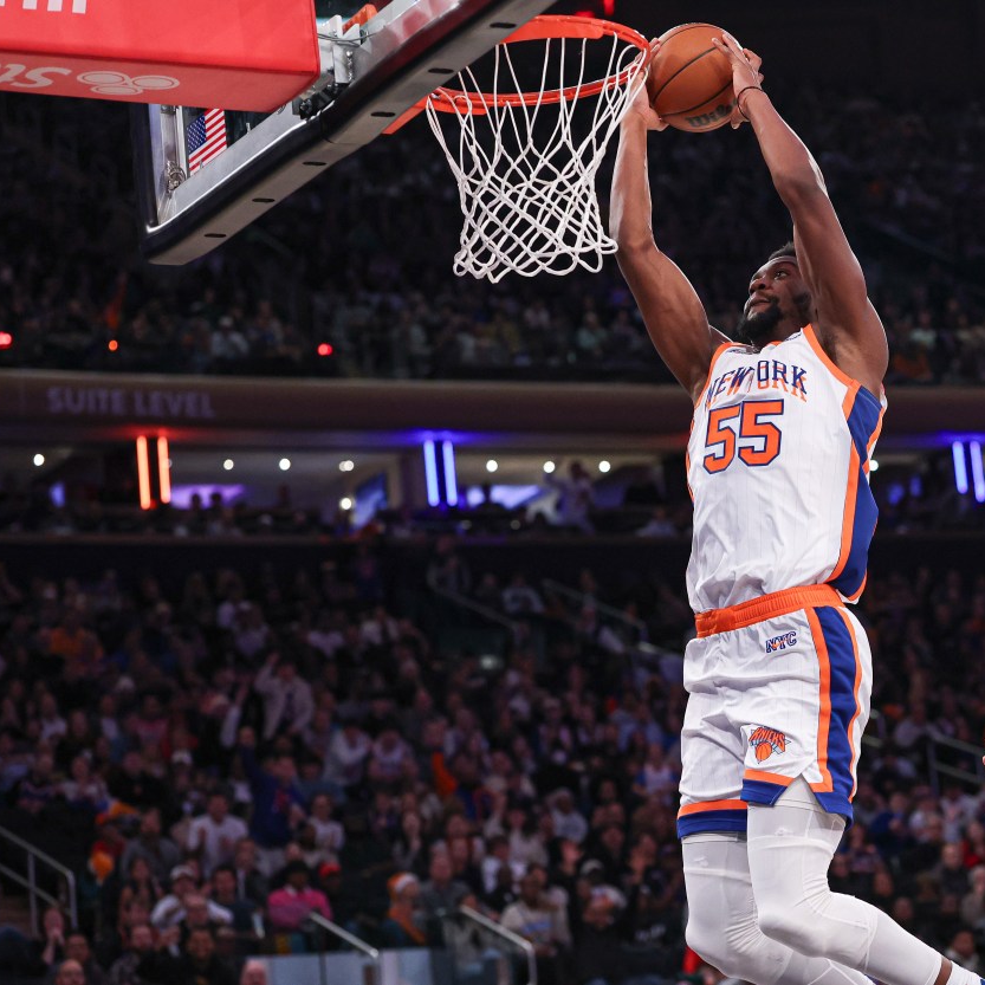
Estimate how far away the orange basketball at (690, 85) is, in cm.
515.6
